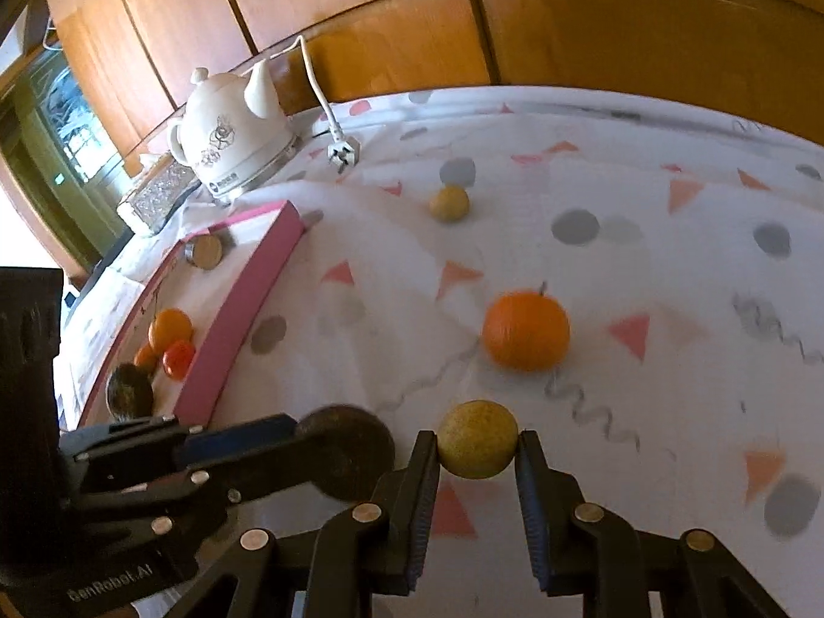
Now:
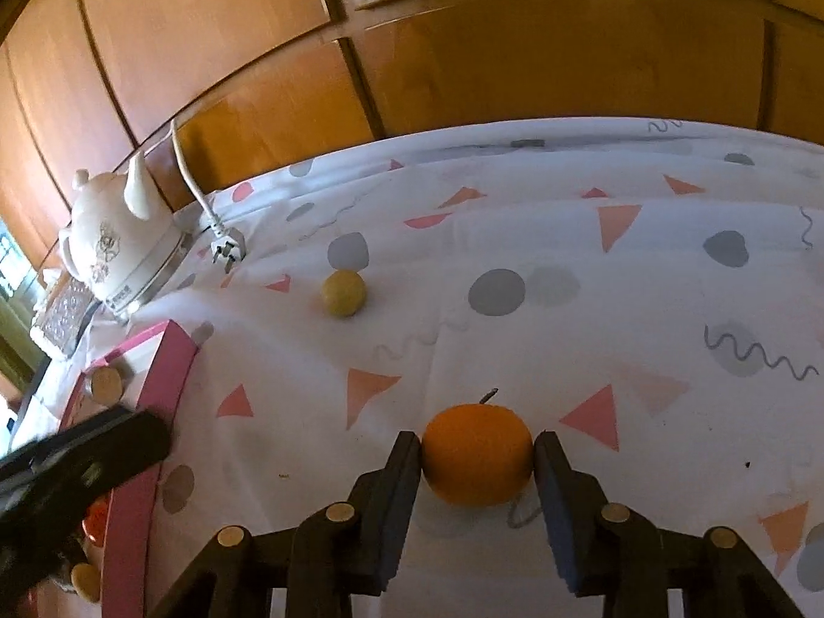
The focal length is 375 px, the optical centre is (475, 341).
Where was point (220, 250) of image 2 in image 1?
[337, 153]
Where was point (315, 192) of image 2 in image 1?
[429, 119]
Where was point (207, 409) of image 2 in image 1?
[310, 276]
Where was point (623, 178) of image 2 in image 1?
[701, 163]
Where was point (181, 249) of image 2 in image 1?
[291, 149]
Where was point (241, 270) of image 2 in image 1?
[356, 172]
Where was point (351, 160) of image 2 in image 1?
[466, 98]
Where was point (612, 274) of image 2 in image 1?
[671, 235]
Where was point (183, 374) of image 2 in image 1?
[290, 247]
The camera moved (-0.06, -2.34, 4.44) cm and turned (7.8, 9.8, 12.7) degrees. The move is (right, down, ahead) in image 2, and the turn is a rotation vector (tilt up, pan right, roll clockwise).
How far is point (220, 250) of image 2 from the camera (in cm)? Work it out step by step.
Same point in image 1: (337, 153)
Lens distortion: too large to triangulate
Depth ≈ 27.9 cm
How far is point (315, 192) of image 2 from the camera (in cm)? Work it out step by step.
Same point in image 1: (429, 119)
Lens distortion: too large to triangulate
Depth ≈ 32.9 cm
